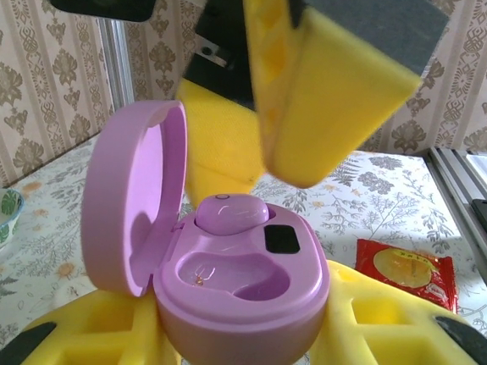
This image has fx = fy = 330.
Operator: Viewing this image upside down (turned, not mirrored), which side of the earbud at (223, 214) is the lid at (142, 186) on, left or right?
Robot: right
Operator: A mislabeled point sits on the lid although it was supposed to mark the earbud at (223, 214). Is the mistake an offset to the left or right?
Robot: left
